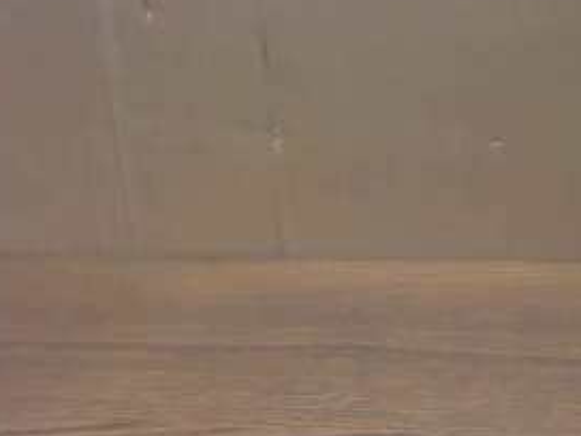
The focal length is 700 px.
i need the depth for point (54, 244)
721 mm
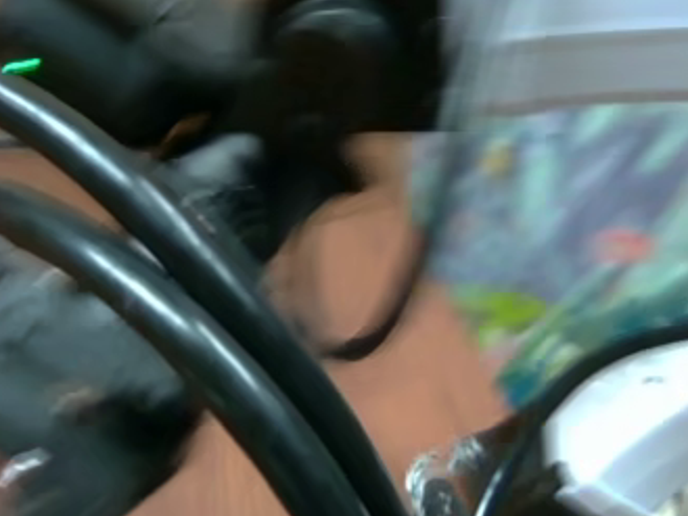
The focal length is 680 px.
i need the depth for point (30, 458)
175 mm
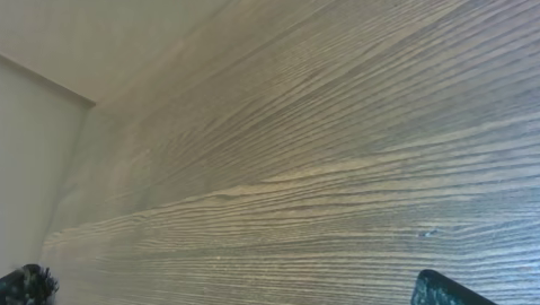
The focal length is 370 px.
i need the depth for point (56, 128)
959 mm
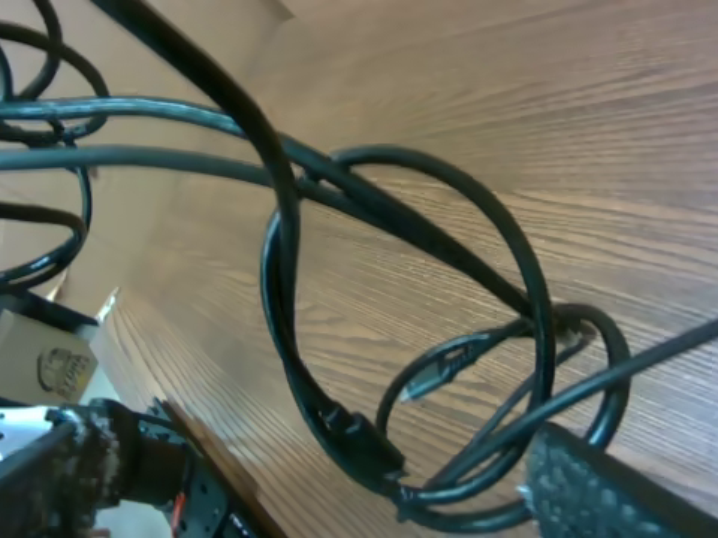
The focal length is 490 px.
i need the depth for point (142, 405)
684 mm
